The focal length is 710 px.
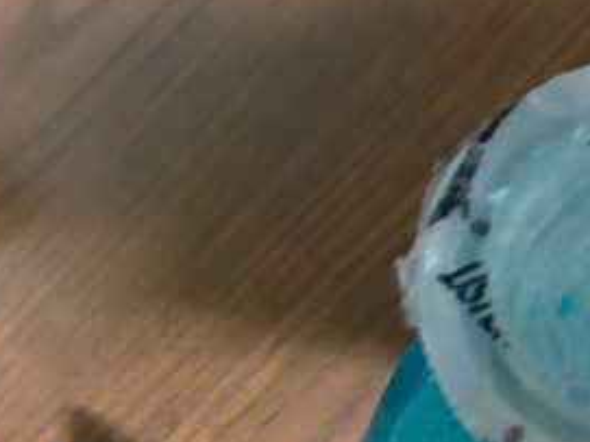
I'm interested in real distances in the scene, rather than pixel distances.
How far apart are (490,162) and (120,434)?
0.21 metres

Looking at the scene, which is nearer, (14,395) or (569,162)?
(569,162)

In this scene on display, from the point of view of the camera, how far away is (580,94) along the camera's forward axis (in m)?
0.06

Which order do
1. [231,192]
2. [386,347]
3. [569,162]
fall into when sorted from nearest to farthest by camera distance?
[569,162] → [386,347] → [231,192]

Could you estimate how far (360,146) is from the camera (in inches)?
9.46

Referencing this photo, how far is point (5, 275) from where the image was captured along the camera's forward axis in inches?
10.71

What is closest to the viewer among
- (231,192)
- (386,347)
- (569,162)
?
(569,162)

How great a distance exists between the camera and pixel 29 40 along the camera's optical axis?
0.968 ft

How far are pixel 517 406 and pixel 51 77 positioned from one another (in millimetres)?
261

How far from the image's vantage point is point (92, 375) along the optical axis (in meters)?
0.25

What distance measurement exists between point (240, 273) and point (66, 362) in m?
0.07

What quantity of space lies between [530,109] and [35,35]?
269 mm

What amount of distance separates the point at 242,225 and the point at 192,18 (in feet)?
0.28

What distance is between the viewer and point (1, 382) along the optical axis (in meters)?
0.26

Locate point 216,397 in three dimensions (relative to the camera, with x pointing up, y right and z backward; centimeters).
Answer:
(-5.9, -2.6, -23.6)

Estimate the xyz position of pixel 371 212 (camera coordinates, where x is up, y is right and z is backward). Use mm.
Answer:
(3, 26, -234)

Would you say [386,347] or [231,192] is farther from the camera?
[231,192]

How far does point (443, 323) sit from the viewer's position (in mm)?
68

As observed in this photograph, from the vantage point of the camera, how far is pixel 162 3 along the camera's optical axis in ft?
0.92

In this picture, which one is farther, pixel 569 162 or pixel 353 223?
pixel 353 223

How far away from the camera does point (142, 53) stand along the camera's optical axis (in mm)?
276

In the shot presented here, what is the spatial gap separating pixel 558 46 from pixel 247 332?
13.9 centimetres

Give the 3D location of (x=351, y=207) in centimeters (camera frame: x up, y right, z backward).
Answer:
(0.4, 2.0, -23.6)
